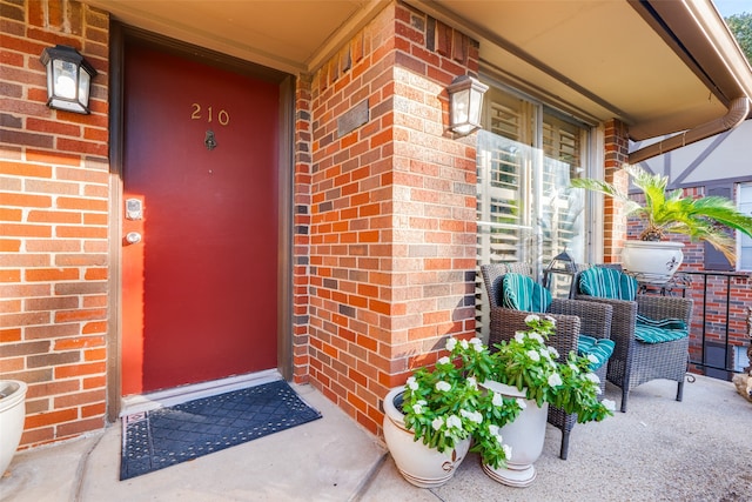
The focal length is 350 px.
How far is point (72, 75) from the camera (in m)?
1.675
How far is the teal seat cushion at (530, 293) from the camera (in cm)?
224.6
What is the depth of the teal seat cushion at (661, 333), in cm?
235.9
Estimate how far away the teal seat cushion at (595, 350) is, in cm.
201.2
